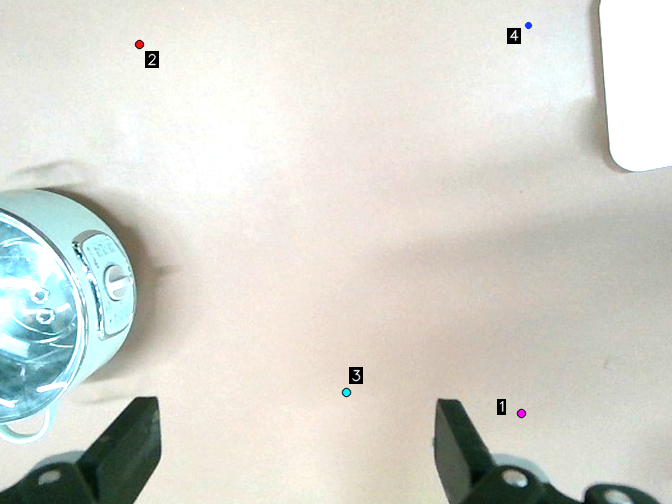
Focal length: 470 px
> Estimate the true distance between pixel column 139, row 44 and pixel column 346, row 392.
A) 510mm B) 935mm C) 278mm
A
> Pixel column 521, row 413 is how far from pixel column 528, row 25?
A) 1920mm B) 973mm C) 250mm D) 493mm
D
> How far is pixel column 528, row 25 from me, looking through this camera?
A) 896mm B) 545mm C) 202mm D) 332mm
B
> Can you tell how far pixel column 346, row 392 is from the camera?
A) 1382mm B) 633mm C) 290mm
B
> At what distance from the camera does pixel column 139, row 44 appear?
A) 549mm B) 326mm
A
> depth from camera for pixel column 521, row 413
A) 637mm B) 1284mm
A
